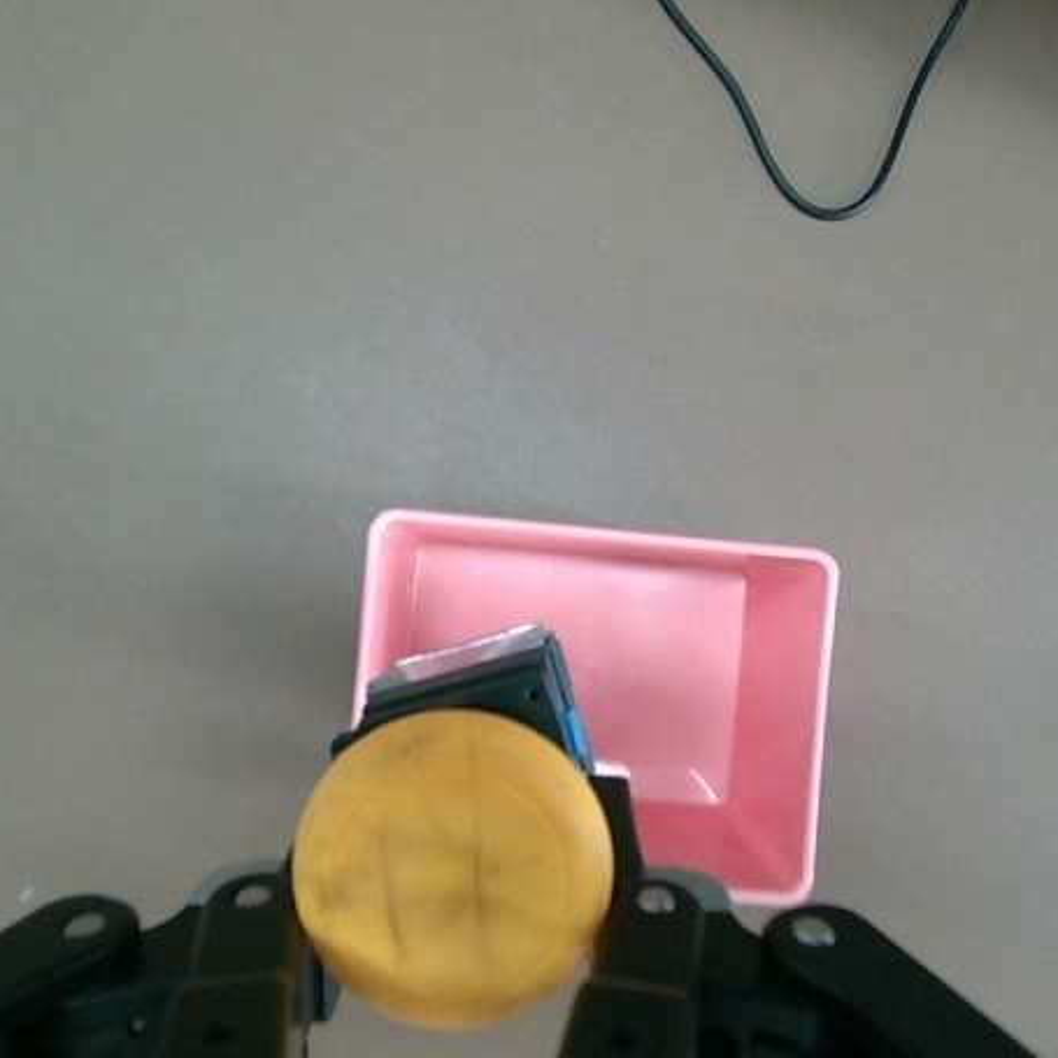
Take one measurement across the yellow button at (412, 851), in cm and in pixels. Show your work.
Real span: about 4.1 cm
Edge pixels: (305, 805), (598, 931)
Apparent span = sqrt((598 - 305)^2 + (931 - 805)^2) = 319 px
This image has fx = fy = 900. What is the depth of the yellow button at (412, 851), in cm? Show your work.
Distance from the camera = focal length * real span / apparent span = 900 * 4.1 / 319 = 11.6 cm
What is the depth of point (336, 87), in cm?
34.2
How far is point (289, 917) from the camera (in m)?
0.114
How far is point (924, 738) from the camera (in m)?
0.349
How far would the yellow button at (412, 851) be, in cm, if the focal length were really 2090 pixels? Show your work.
Distance from the camera = focal length * real span / apparent span = 2090 * 4.1 / 319 = 26.9 cm
